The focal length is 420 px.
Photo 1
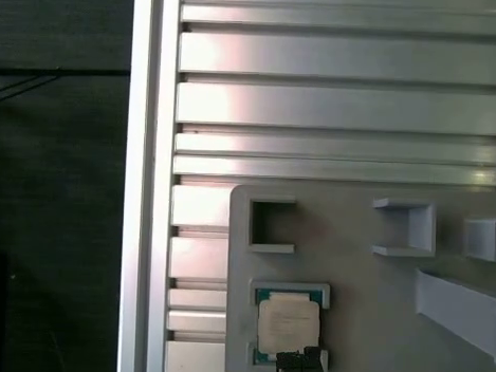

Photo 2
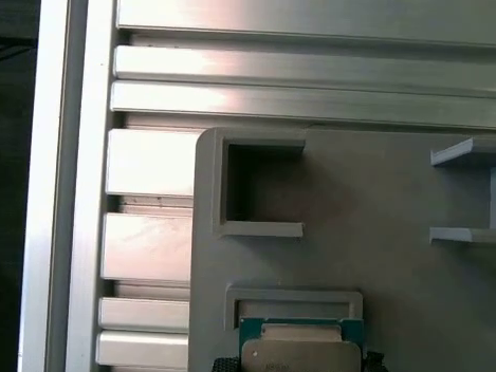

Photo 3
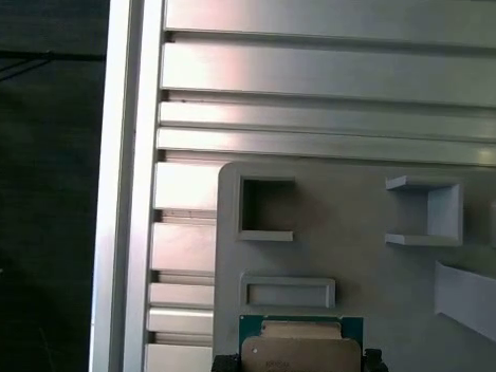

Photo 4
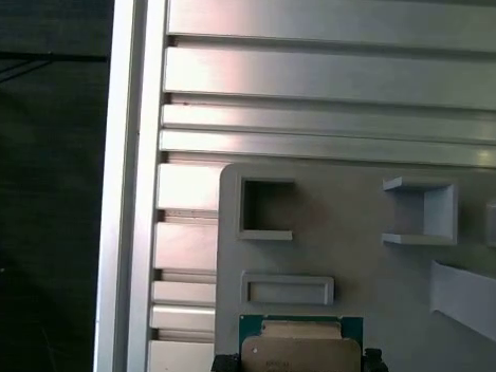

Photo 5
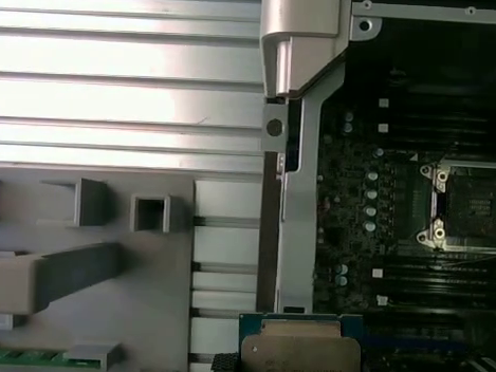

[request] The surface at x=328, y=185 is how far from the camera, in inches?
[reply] 13 inches.
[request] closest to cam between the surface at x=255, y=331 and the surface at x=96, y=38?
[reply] The surface at x=255, y=331.
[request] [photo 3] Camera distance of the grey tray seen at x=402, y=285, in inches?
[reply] 10 inches.
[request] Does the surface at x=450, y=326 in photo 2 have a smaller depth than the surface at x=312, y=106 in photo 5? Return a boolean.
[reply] True
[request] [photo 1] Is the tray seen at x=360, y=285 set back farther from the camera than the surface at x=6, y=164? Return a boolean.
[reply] False
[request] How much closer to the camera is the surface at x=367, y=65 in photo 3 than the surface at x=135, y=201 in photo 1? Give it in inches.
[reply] 2 inches.
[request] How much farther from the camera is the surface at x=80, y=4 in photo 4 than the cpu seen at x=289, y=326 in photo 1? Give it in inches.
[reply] 36 inches.
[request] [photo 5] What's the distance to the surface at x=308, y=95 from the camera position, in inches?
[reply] 8 inches.
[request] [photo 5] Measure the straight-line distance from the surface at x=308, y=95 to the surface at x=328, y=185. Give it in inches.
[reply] 6 inches.
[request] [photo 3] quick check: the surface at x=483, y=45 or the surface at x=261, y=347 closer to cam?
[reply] The surface at x=261, y=347.
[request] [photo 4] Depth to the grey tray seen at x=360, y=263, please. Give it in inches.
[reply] 11 inches.
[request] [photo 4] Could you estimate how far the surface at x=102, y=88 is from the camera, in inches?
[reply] 47 inches.
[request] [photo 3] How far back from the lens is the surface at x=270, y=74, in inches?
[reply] 11 inches.
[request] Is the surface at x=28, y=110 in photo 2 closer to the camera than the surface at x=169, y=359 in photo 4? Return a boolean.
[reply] False
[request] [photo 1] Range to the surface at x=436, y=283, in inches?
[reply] 11 inches.
